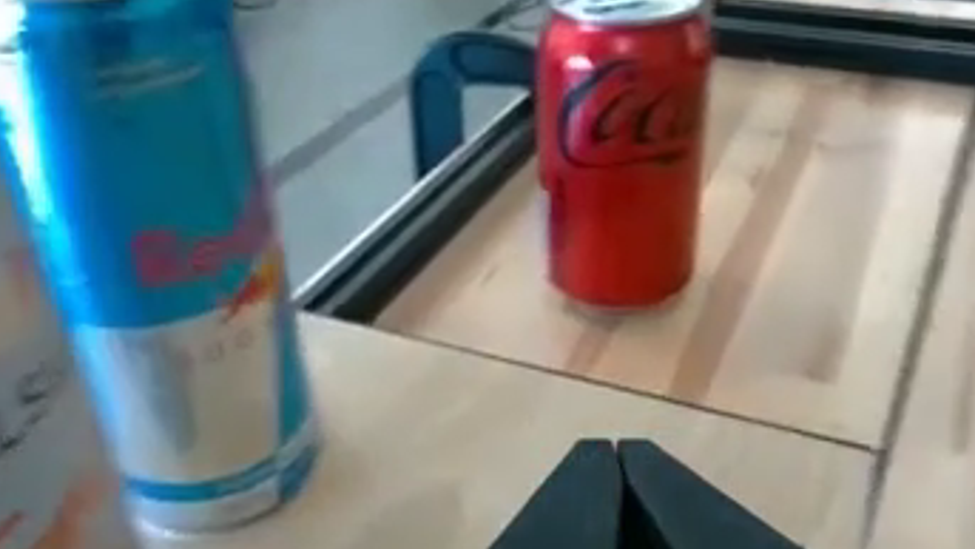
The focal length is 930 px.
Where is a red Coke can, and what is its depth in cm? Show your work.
Location: (621, 129)
Edges: (538, 143), (703, 143)
Apparent size = 703 - 538 = 165 px
Actual size ~ 6.3 cm
Distance from the camera = focal length * actual size / apparent size = 930 * 6.3 / 165 = 35.5 cm
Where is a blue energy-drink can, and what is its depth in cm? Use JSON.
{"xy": [146, 231], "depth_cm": 18.2}
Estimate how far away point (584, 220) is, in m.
0.36
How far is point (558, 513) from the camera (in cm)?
8.4
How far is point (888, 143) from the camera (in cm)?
51.6
